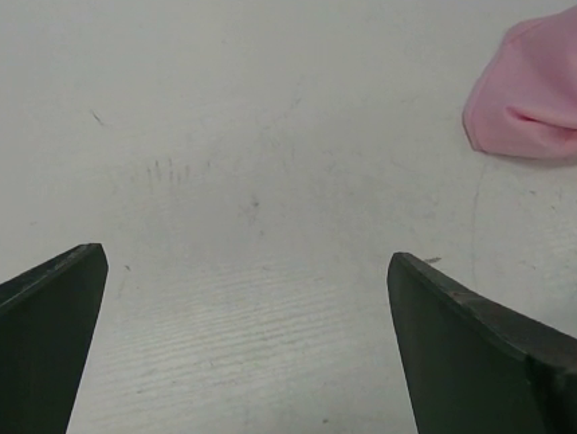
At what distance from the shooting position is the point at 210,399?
0.322m

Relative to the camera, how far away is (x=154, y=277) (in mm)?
344

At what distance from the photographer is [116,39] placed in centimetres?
40.0

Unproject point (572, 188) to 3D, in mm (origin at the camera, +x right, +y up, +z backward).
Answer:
(198, 20, -377)

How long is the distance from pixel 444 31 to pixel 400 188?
0.460ft

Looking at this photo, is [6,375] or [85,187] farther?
[85,187]

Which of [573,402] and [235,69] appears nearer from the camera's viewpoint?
[573,402]

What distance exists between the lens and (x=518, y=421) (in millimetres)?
76

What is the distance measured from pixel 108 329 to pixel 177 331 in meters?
0.045

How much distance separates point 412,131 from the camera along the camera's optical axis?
1.265 feet

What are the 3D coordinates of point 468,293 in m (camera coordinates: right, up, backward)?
(0.038, -0.016, -0.113)

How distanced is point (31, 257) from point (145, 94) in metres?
0.141

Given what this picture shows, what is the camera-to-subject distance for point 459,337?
0.098 metres

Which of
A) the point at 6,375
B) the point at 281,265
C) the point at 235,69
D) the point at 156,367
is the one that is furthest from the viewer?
the point at 235,69

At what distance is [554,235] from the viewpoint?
365mm

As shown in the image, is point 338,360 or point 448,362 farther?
point 338,360

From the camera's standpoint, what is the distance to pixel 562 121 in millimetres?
344

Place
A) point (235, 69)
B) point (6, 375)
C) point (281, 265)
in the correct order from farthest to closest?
point (235, 69), point (281, 265), point (6, 375)

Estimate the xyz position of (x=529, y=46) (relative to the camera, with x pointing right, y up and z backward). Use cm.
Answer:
(17.2, 12.2, -38.0)

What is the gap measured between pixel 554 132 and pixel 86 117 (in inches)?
12.82

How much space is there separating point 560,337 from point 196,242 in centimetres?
28.3

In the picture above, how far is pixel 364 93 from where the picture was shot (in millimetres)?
394
